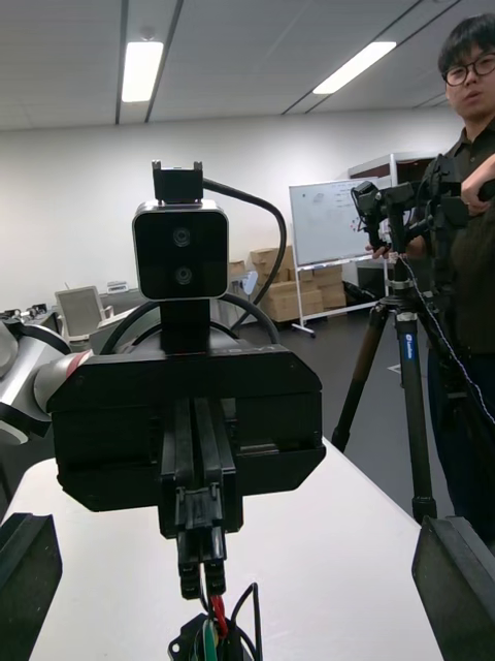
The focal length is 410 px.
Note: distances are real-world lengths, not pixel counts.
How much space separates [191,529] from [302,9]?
4.313 m

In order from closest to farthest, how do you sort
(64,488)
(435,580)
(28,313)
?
(435,580), (64,488), (28,313)

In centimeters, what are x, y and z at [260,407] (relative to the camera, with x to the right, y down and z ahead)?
(0.8, 3.4, 18.2)

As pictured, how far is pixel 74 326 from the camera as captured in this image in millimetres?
4262

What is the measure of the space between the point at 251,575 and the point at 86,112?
526.2 cm

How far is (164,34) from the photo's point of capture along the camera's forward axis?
344.5 cm

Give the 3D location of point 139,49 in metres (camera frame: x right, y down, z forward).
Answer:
(-0.909, -2.519, 3.576)

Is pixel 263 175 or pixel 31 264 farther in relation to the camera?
pixel 263 175

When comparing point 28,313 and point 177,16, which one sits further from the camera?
point 28,313

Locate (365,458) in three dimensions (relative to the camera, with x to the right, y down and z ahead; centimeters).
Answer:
(69.3, 70.7, 226.1)

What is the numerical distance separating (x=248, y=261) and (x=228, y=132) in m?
1.718

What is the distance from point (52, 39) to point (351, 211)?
3395 mm

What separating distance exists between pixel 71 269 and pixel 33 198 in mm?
917

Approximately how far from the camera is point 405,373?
0.970 metres

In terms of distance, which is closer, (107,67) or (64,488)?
(64,488)

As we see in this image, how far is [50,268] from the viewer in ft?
16.145

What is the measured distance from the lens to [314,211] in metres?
4.731

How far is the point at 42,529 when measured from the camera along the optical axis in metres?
0.090

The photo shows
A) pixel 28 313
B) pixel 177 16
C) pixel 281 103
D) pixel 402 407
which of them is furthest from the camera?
pixel 281 103

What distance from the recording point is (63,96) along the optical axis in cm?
421.3

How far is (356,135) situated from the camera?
5.851 meters

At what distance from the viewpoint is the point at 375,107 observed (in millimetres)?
5838

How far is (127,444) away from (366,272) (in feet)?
18.580
